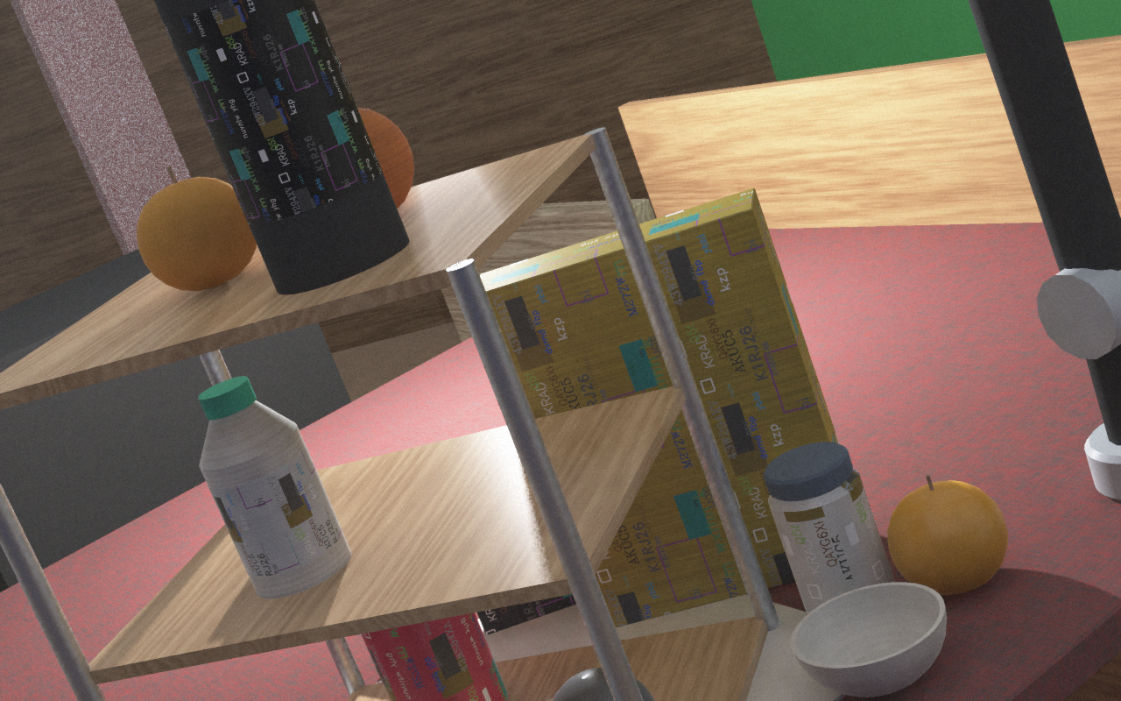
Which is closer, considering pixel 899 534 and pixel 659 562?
pixel 899 534

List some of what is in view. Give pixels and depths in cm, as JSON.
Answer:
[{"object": "bottle", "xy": [269, 493], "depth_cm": 93.7}, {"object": "jar", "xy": [825, 522], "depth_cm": 104.2}]

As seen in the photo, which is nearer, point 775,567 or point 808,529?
point 808,529

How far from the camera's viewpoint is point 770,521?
114.1cm

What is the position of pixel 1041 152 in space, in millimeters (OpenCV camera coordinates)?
(301, -124, 1042)

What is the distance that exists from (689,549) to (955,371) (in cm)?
37.9

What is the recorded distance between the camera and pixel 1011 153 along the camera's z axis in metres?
1.71

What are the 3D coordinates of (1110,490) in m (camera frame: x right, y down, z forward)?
(0.364, 0.092, 1.101)

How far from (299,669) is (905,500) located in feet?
1.71

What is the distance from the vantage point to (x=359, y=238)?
0.86m

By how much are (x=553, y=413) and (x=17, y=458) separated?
4.033 feet

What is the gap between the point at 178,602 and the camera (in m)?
1.01

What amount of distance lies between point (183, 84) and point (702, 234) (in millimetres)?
3962

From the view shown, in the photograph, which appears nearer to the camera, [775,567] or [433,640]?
[433,640]

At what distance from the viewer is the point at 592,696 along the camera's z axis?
3.119ft

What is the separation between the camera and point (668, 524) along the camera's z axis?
1152mm

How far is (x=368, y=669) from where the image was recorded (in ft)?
4.18

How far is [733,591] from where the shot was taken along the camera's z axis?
3.815ft
